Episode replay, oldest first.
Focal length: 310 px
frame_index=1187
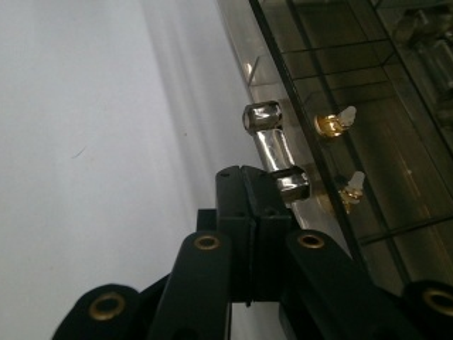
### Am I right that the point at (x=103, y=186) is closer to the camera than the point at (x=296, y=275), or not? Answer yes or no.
no

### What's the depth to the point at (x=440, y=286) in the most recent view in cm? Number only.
5.9

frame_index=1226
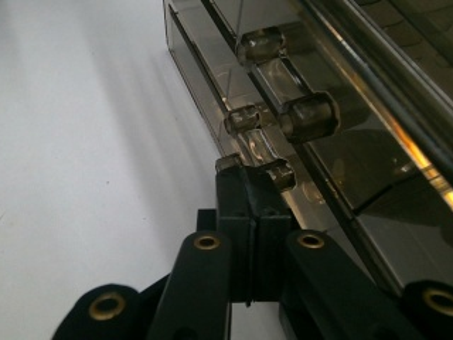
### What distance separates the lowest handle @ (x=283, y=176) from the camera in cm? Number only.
8.7

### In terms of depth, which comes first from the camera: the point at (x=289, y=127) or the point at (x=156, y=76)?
point at (x=289, y=127)

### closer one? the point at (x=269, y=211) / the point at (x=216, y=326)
point at (x=216, y=326)

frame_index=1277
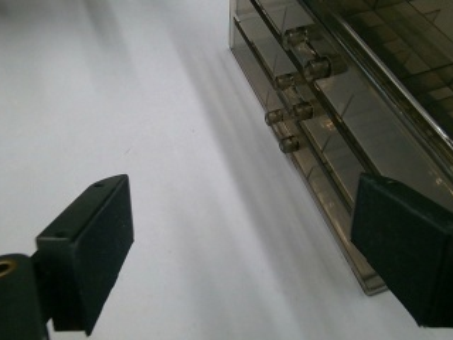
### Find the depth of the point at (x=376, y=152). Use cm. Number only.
14.3

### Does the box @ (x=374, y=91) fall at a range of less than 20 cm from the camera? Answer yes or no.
yes

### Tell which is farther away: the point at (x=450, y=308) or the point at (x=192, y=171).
point at (x=192, y=171)

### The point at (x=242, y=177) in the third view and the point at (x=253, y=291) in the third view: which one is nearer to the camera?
point at (x=253, y=291) in the third view

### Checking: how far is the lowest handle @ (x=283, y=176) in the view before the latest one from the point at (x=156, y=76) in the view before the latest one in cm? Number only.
13.6

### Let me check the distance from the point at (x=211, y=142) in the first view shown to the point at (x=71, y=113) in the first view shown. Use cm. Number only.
7.3

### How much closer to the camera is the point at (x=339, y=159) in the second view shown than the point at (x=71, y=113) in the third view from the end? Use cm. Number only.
7.4

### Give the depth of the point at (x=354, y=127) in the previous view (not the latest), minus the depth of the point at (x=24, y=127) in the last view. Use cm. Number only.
-17.4

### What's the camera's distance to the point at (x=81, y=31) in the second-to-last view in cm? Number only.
20.5

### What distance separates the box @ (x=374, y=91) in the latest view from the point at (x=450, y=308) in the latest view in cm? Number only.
9.2

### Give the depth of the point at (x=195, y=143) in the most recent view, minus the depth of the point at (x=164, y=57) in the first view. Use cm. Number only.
6.4

